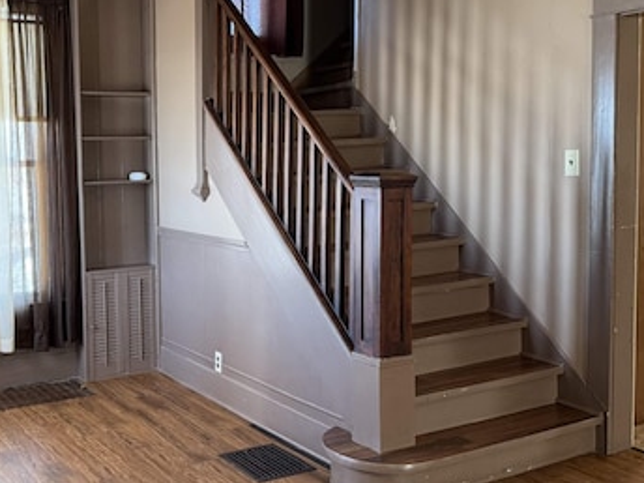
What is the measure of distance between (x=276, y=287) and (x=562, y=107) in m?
1.60

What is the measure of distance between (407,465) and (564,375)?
3.61 ft

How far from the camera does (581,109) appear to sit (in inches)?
158

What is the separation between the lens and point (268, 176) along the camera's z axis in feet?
14.6

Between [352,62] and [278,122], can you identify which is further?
[352,62]

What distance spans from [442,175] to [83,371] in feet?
8.21

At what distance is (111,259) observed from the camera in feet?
18.4

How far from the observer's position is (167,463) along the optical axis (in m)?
4.03

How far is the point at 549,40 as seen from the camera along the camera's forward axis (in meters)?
4.12

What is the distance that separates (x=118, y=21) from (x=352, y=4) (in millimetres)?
1548

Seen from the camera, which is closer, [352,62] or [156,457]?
[156,457]

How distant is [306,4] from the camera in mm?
6010

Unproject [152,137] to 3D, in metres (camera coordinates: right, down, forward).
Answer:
(-1.09, -0.67, 5.56)

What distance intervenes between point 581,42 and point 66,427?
316 centimetres

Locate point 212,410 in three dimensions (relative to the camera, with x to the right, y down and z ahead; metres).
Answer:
(-0.61, 0.93, 4.83)

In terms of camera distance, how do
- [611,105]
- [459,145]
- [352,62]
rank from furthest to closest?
[352,62] > [459,145] > [611,105]

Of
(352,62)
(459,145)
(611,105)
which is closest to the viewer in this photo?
(611,105)

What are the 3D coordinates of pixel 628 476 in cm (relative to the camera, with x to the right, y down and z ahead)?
(130, 100, 388)

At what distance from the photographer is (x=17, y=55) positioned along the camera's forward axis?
198 inches

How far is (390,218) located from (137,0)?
2.87m

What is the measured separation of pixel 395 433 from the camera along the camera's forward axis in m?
3.69

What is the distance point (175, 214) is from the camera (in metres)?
5.39

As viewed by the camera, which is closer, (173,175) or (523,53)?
(523,53)
